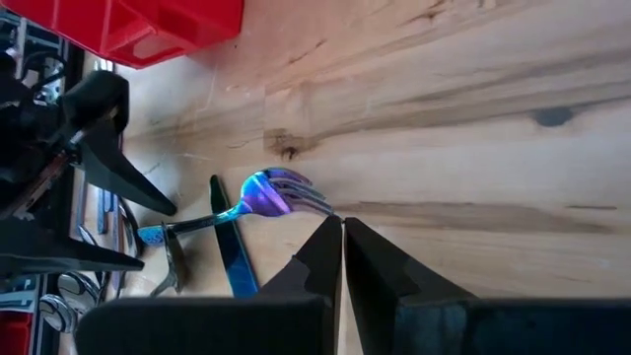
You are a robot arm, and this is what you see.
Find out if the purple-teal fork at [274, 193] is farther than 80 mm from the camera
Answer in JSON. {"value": true}
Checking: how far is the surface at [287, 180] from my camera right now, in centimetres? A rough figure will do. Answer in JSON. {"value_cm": 14}
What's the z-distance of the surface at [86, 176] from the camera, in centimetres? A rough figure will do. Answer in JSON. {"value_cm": 23}
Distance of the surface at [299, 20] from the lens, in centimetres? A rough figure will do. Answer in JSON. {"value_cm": 16}
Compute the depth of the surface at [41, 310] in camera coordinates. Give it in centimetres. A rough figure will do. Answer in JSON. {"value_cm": 40}
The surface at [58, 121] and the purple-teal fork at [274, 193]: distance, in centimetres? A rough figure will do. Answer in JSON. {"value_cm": 18}
